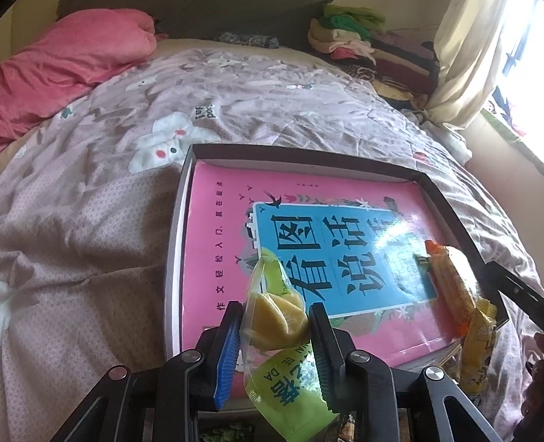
Query: how far away is the surface at (374, 332) from the camera in this shot
Measure in mm.
Result: Approximately 162 millimeters.
Query: From where the camera sits, does the surface at (473, 129) lie nearer than the surface at (378, 169)? Yes or no?
Result: No.
Query: distance from camera to the surface at (200, 151) in mm?
Result: Approximately 238 millimeters.
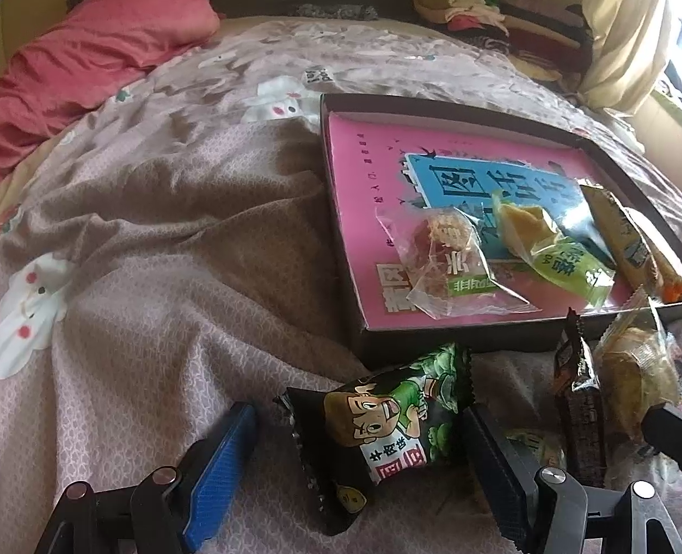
Query: how far away is the surface at (538, 75) from the camera in this shot
Measure in mm.
Result: Approximately 1288 millimeters.
Query: From where the camera sits, does the surface at (227, 339) lie nearer than the surface at (289, 63)? Yes or no?
Result: Yes.
Query: distance from camera to the surface at (116, 247) in mm?
Result: Approximately 161 millimeters.
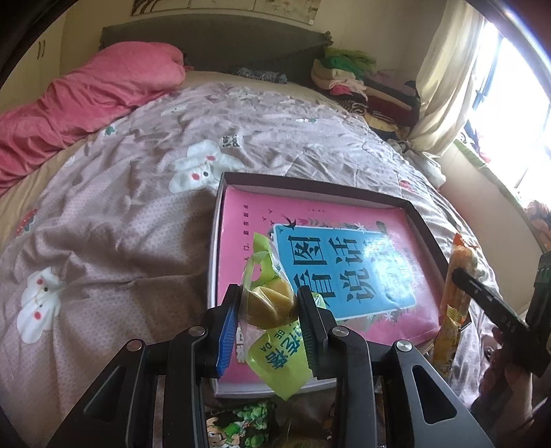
Query: how far away is the surface at (373, 256) from the camera in this shot
Measure in mm.
Result: Approximately 242 millimeters.
Query: From where the camera sits, does the surface at (397, 144) lie nearer than the surface at (172, 224)? Yes or no?
Result: No.
Query: distance from camera to the surface at (407, 287) in mm?
Result: Approximately 219 millimeters.
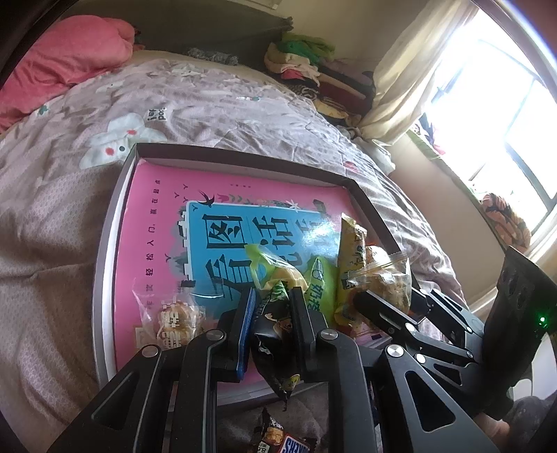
Query: how far away is the surface at (382, 362) from the camera in this shot
Measure in mm.
Result: Approximately 63 millimeters.
Query: From where the camera sits, does the surface at (258, 392) lie nearer than the surface at (314, 382)? Yes or no?
Result: No.
Query: distance from camera to the surface at (274, 417) in mm?
Result: Approximately 103 millimeters.
